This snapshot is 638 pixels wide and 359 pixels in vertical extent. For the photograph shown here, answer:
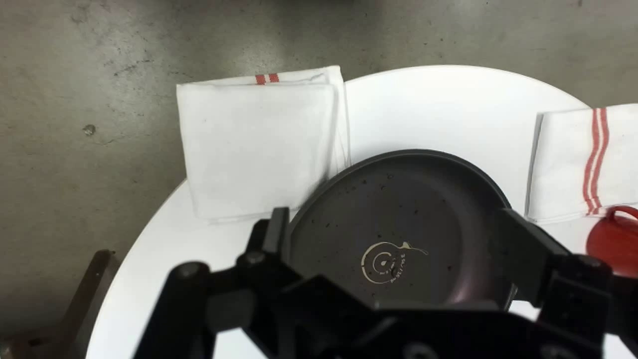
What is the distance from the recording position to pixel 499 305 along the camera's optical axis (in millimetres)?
462

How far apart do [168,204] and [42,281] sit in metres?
1.015

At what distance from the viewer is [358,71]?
3.755ft

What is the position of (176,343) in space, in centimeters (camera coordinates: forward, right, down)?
(8.0, -3.1, 3.6)

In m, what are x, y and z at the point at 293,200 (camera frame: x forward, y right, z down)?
(0.403, -0.027, 0.022)

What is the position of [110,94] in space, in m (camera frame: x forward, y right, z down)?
(1.028, -0.584, -0.240)

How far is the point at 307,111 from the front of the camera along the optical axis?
379 mm

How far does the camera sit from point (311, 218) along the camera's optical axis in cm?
42.6

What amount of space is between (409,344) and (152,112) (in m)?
1.130

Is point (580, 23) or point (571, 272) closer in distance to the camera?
point (571, 272)

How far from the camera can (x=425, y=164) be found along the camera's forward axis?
0.422 metres

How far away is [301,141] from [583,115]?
1.218 ft

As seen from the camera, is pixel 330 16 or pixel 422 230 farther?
pixel 330 16

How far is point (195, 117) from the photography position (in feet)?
1.197

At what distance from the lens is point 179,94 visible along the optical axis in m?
0.362

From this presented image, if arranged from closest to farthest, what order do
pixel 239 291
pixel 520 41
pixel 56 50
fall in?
pixel 239 291
pixel 56 50
pixel 520 41

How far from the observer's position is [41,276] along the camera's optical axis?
1.106 meters

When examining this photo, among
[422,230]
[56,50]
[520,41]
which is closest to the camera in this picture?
[422,230]

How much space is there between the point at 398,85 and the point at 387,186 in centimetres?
12.0

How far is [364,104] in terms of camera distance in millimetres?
420

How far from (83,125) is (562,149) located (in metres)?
1.132

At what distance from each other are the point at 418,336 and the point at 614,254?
1.948ft
